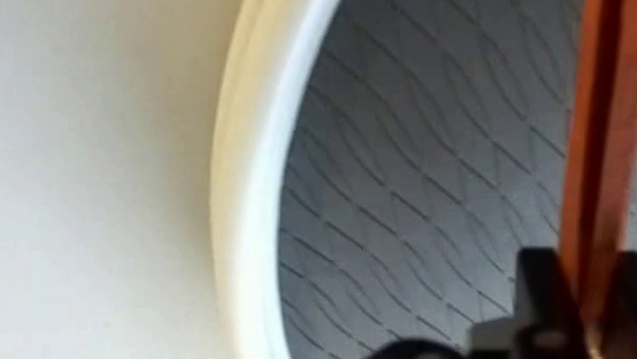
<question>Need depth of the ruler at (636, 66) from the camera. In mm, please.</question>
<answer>131 mm</answer>
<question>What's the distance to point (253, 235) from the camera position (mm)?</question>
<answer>233 mm</answer>
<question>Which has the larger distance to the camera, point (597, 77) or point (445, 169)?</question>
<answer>point (445, 169)</answer>
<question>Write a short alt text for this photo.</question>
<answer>A close wrist-camera view shows a curved pale rim between a plain light area and a patterned grey surface, with gripper parts at the right.</answer>
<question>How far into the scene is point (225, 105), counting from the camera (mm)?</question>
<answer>223 mm</answer>
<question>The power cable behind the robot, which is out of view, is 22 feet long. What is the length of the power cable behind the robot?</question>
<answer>22 feet</answer>
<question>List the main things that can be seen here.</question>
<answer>Plain off-white area, curved white rim, grey patterned surface, orange-brown and black gripper parts</answer>
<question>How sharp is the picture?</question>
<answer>It is rather soft and blurry, with little fine detail.</answer>
